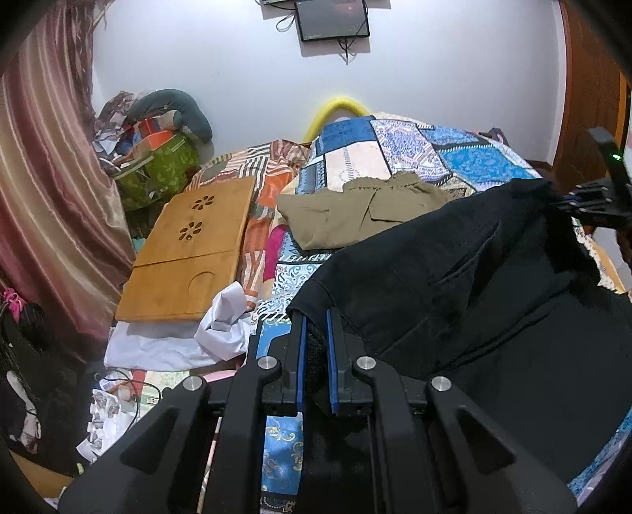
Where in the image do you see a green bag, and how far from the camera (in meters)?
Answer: (166, 169), 1.13 m
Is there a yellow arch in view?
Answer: Yes.
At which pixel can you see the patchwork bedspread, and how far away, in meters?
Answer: (415, 146), 0.62 m
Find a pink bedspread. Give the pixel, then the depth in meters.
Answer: No pink bedspread in view, so I can't say.
